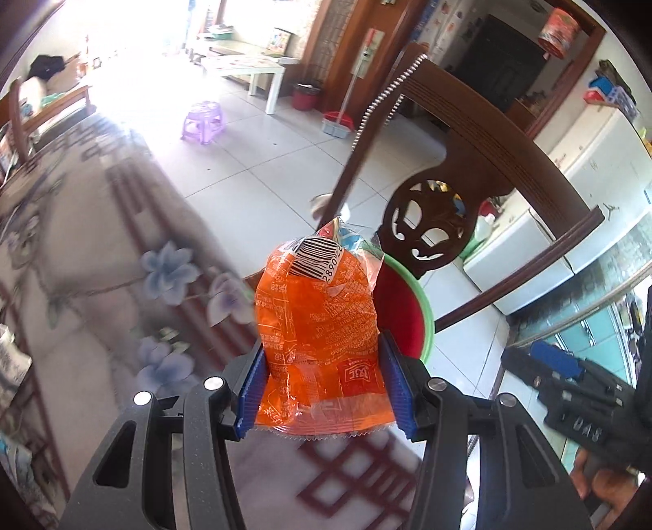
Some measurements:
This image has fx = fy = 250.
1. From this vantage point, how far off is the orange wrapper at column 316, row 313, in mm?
96 millimetres
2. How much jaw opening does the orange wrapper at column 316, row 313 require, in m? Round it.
0.05 metres
